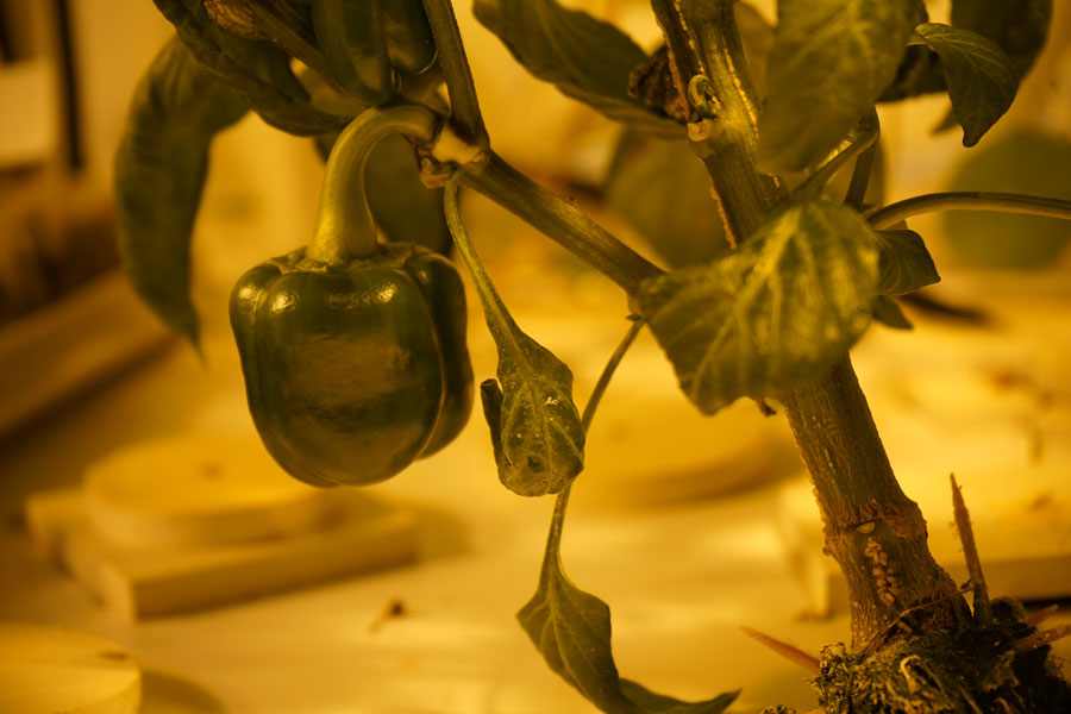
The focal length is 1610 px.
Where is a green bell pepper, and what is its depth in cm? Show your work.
Pixel: (356, 333)
Edge pixels: (345, 483), (370, 112)
Apparent size = sqrt((370 - 345)^2 + (483 - 112)^2) = 372 px
Real size ≈ 11.0 cm
Depth = focal length * real size / apparent size = 1610 * 11.0 / 372 = 47.6 cm
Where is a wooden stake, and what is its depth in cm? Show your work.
Pixel: (971, 556)
Edge pixels: (952, 474), (987, 624)
Apparent size = sqrt((987 - 952)^2 + (624 - 474)^2) = 154 px
Real size ≈ 4.5 cm
Depth = focal length * real size / apparent size = 1610 * 4.5 / 154 = 47.0 cm
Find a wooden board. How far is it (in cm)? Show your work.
Pixel: (219, 564)
Edge pixels: (41, 546), (415, 550)
Apparent size = sqrt((415 - 41)^2 + (550 - 546)^2) = 374 px
Real size ≈ 15.8 cm
Depth = focal length * real size / apparent size = 1610 * 15.8 / 374 = 68.0 cm
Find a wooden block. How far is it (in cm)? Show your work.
Pixel: (199, 494)
Edge pixels: (85, 492), (337, 499)
Apparent size = sqrt((337 - 85)^2 + (499 - 492)^2) = 252 px
Real size ≈ 11.0 cm
Depth = focal length * real size / apparent size = 1610 * 11.0 / 252 = 70.3 cm
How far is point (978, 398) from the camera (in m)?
0.854
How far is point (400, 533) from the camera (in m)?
0.699
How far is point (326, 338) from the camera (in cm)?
46.8
